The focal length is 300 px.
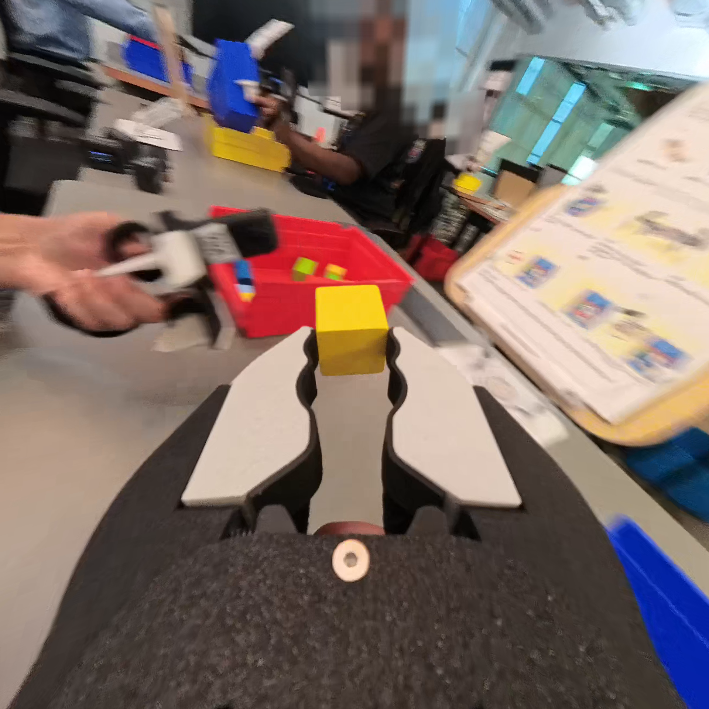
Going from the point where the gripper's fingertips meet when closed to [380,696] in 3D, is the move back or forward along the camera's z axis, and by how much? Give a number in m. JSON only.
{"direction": "back", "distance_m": 0.107}

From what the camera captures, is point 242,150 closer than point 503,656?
No

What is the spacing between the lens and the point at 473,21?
14.675 ft

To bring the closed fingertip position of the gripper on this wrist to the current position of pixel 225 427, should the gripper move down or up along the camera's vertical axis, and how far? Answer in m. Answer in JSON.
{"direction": "down", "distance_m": 0.029}

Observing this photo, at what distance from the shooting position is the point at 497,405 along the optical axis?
8.6cm

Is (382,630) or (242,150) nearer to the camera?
(382,630)

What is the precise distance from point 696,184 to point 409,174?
127.2cm

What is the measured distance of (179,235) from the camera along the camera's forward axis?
0.209 m

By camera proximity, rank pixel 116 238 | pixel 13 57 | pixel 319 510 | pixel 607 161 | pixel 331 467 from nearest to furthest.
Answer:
pixel 116 238, pixel 319 510, pixel 331 467, pixel 607 161, pixel 13 57

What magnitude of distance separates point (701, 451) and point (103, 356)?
7.882 feet

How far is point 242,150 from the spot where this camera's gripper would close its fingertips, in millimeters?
1315

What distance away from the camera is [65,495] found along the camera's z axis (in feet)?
0.764

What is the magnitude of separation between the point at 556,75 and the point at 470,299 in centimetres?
705.1

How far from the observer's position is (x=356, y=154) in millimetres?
1117

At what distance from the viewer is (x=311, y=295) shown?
1.363 ft

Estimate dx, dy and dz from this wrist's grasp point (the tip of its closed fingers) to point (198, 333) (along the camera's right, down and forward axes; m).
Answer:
(-0.128, -0.007, 0.101)

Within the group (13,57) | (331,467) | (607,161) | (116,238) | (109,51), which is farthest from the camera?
(109,51)

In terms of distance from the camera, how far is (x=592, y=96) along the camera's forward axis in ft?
16.344

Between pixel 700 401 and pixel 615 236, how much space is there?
0.718 feet

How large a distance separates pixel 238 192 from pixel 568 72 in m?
6.845

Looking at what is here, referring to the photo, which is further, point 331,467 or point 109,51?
point 109,51

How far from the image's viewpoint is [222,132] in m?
1.059

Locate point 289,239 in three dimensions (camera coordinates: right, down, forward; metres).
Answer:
(-0.124, -0.219, 0.568)

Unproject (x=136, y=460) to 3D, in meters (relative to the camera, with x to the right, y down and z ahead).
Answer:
(-0.195, 0.095, 0.267)

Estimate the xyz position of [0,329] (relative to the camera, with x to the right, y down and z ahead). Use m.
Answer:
(-0.395, -0.028, 0.332)

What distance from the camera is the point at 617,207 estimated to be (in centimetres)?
39.7

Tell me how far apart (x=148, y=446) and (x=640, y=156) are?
2.267 ft
